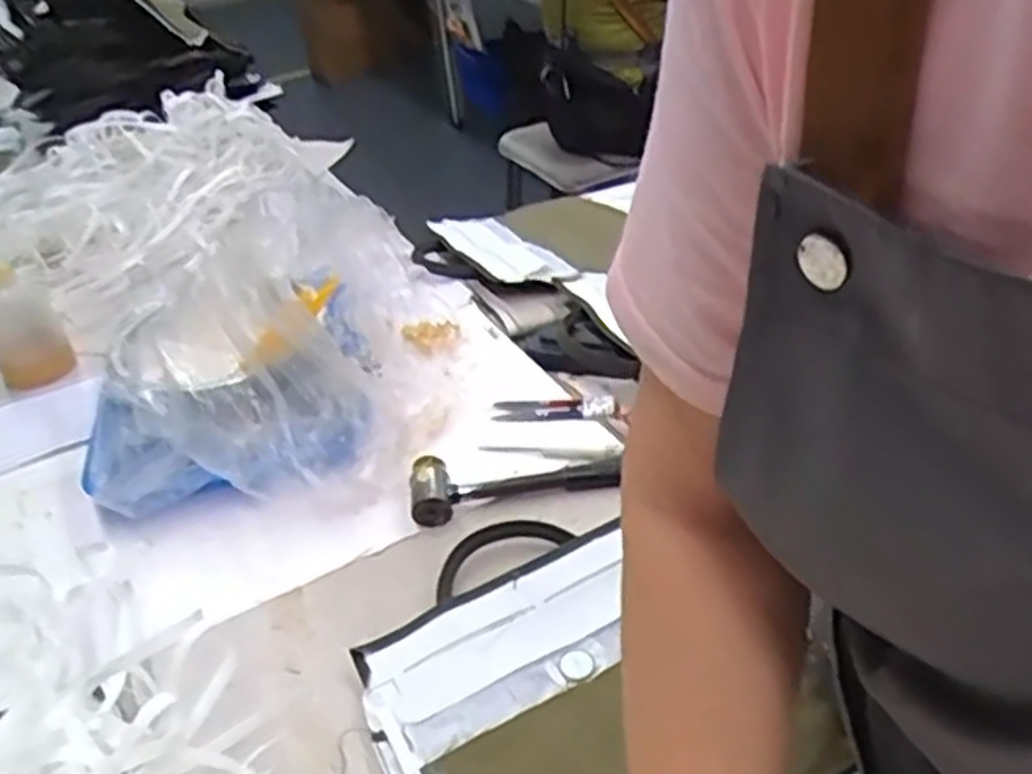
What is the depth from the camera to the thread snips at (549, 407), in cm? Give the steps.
Opposite edges: (494, 411), (620, 406)
Physical size across the view ≈ 10.4 cm
Apparent size = √((620 - 494)² + (411 - 406)²) = 126 px
Focal length ≈ 930 px
Depth = focal length × physical size / apparent size = 930 × 10.4 / 126 = 76.8 cm
